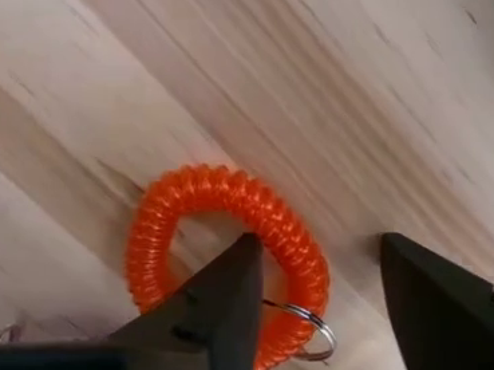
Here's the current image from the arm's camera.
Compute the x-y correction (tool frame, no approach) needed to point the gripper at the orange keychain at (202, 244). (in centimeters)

left: 3.1 centimeters / up: 0.3 centimeters

